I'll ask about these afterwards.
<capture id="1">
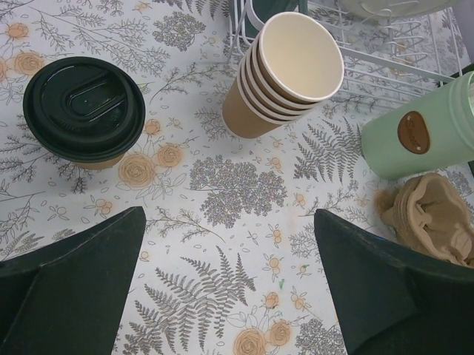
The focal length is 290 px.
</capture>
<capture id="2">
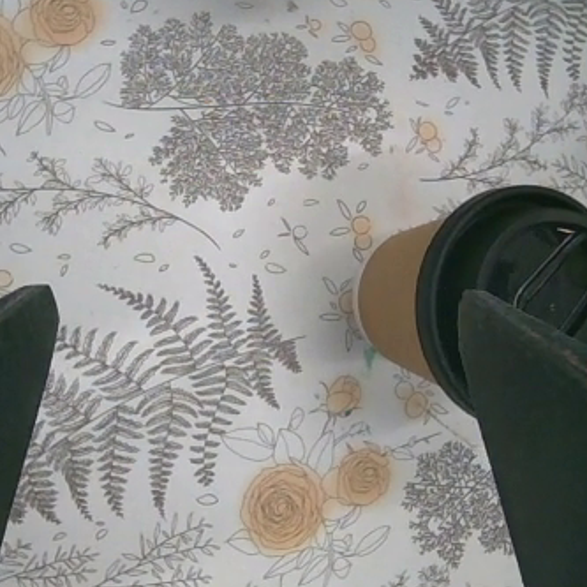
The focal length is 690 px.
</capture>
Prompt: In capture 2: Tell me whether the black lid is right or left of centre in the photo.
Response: right

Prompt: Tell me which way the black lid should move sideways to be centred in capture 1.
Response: right

